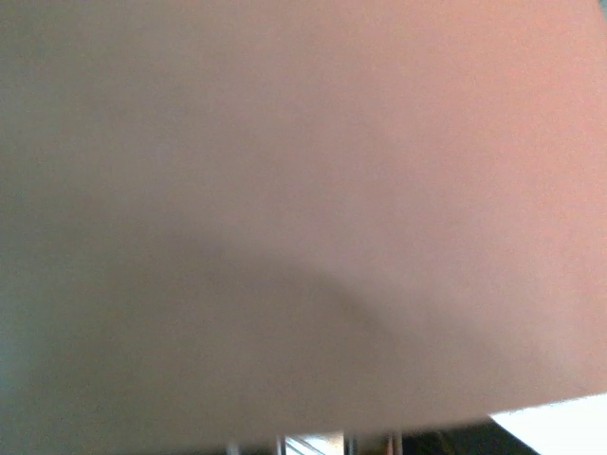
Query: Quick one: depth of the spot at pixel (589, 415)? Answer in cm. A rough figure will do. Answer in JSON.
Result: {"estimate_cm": 19}
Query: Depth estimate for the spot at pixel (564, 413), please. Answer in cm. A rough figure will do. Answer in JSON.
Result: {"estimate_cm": 20}
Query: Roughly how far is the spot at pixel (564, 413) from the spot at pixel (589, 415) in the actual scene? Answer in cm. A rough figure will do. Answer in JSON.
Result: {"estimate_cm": 1}
